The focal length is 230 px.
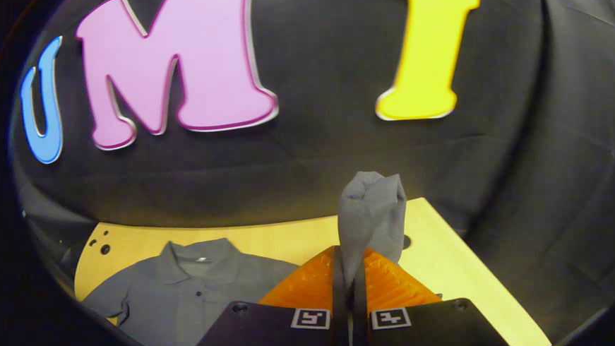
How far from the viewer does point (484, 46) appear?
7.43 inches

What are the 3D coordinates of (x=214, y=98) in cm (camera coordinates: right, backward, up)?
(-10.4, -21.8, 8.7)

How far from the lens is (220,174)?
318mm

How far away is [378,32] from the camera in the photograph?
179 millimetres

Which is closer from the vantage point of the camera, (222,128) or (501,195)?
(222,128)

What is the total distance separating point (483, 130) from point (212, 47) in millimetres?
452

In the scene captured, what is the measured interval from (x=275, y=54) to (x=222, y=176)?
0.209 metres

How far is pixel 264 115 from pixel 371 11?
0.563 feet

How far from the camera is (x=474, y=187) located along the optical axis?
0.484m

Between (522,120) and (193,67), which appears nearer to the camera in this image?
(193,67)

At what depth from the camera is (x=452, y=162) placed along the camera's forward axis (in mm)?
379

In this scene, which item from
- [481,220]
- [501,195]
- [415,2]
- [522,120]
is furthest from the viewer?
[481,220]

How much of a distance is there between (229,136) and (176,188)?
162 mm

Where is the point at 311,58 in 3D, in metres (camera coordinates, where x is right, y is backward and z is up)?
(0.000, -0.197, 0.127)

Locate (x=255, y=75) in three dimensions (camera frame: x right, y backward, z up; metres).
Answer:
(-0.056, -0.206, 0.109)

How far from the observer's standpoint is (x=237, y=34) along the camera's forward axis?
0.167m

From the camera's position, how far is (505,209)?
0.431m

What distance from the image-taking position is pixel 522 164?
0.369 m

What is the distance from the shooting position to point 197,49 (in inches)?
6.72

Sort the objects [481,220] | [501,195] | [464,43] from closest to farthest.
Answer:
[464,43] → [501,195] → [481,220]

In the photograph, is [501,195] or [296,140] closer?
[296,140]

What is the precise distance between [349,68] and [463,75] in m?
0.171

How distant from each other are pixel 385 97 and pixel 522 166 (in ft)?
1.492
